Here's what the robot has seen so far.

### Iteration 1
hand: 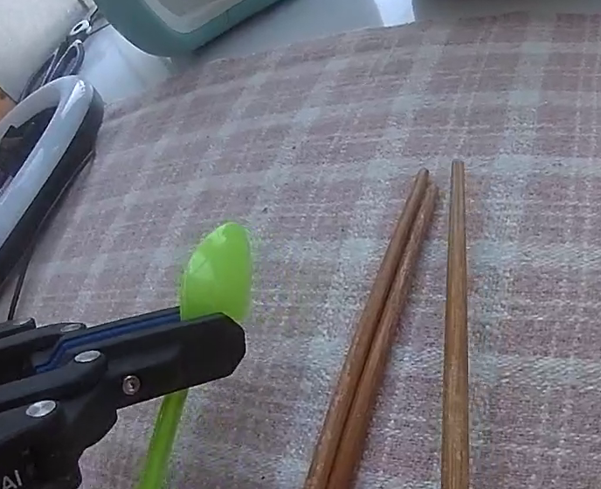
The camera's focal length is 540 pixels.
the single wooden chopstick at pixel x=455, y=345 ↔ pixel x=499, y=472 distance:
4 cm
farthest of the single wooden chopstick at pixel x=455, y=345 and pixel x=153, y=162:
pixel x=153, y=162
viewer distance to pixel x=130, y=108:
36 cm
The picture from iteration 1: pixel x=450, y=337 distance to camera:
14 cm
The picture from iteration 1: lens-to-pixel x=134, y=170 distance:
30 cm

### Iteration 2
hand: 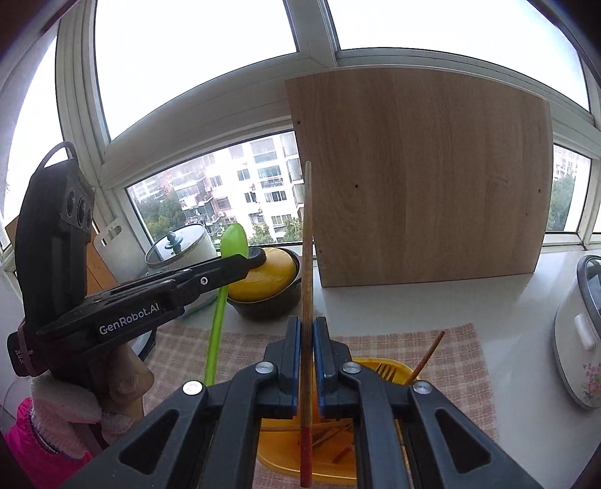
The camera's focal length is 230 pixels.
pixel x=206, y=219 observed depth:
61 cm
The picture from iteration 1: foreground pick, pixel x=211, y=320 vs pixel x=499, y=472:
pixel x=499, y=472
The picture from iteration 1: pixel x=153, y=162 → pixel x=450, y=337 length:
21 cm
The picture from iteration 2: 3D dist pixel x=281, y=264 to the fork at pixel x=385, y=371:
28 cm
